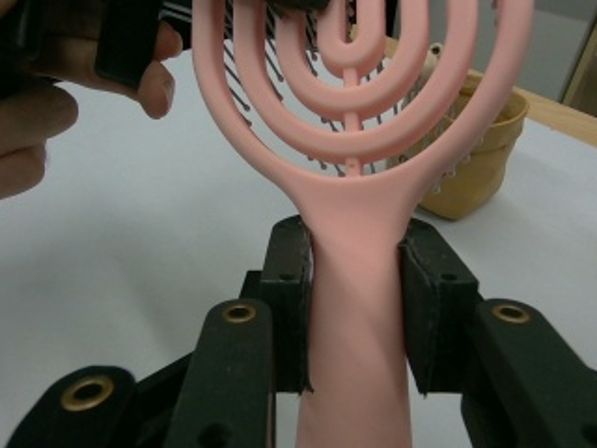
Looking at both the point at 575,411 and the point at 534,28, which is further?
the point at 534,28

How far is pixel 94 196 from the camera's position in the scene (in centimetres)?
32.1

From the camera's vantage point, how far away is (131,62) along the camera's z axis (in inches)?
5.46

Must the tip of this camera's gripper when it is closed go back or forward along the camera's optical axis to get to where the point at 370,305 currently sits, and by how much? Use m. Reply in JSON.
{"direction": "back", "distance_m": 0.030}

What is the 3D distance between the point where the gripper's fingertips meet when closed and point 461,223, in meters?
0.199

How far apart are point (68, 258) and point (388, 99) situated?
0.863 feet

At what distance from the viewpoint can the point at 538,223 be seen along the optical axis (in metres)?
0.279

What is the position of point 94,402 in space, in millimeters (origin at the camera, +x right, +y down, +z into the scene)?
(-28, 25, 57)

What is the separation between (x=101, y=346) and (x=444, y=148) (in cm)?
21.7

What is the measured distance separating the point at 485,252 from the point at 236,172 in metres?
0.200

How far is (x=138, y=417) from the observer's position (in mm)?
62

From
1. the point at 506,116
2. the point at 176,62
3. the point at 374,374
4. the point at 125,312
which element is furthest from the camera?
the point at 176,62

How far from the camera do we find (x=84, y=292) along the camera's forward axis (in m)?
0.253

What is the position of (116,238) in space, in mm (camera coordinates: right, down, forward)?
(-127, 10, 287)

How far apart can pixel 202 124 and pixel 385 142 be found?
347 millimetres

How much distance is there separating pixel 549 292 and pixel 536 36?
1335 mm

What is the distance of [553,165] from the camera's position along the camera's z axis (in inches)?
12.91

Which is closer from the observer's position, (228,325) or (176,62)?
(228,325)

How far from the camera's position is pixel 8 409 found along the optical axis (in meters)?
0.202

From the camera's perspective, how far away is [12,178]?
14.7 centimetres

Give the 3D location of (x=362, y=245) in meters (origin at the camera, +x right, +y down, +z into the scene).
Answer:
(0.013, 0.004, 0.081)

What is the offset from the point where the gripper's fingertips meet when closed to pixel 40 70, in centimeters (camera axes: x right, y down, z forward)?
(-10.9, -6.6, 4.2)

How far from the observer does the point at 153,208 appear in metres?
0.309

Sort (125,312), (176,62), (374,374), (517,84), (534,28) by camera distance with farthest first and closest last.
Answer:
1. (517,84)
2. (534,28)
3. (176,62)
4. (125,312)
5. (374,374)

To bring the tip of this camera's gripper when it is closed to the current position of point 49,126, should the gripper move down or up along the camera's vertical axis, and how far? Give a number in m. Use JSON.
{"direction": "up", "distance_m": 0.045}

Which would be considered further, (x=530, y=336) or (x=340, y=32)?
(x=340, y=32)

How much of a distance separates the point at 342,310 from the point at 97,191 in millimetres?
298
